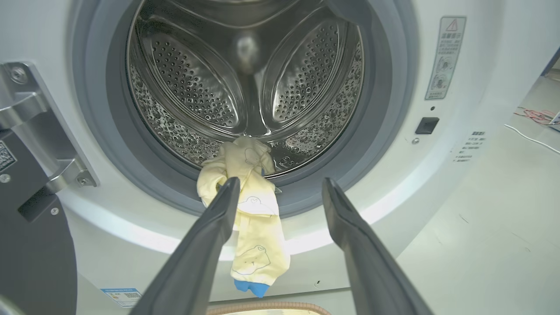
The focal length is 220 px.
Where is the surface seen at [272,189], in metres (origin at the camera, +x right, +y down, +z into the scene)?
(-0.011, 0.058, 0.328)

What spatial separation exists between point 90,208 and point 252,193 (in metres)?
0.20

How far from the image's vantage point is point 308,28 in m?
0.50

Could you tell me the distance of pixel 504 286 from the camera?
57.9 centimetres

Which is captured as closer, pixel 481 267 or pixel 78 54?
pixel 78 54

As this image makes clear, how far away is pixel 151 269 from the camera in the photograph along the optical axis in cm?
35.0

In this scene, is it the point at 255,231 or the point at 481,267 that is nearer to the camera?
the point at 255,231

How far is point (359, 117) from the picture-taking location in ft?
0.92

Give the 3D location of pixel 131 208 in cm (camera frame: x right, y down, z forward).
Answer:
(-19.7, 7.5, 27.9)

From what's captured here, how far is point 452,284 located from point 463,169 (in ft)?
1.62

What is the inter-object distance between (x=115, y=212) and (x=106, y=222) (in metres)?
0.02

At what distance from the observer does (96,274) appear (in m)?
0.34

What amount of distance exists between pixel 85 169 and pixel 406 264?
75.5cm

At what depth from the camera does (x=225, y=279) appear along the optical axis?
1.297ft

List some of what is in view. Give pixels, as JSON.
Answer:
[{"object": "washing machine door", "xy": [35, 262]}]

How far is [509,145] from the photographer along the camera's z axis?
1206 mm

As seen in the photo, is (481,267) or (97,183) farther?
(481,267)

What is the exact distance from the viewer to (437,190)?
316mm
